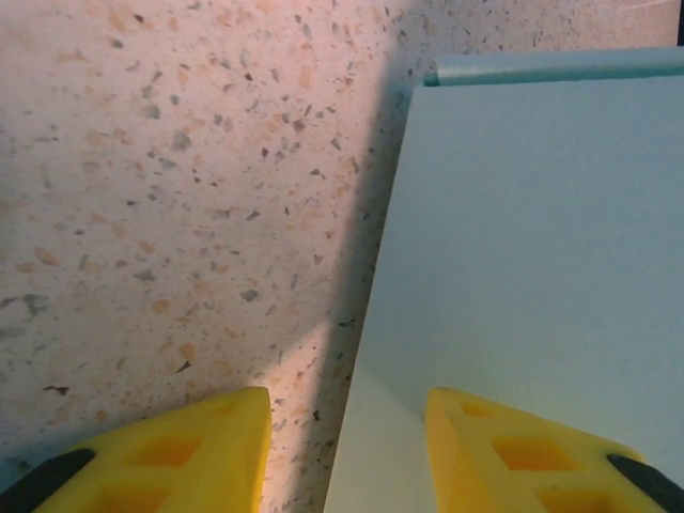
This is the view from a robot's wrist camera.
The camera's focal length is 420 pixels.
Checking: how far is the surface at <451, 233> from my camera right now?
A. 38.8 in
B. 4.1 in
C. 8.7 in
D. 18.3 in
B
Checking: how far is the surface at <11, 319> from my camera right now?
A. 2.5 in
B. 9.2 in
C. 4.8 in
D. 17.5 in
A
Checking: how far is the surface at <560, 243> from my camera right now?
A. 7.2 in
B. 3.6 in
B
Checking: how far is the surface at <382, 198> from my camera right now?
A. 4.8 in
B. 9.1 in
A
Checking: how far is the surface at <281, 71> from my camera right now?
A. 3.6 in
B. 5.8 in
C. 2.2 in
A
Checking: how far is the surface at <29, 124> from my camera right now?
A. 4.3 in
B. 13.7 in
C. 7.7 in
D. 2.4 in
D
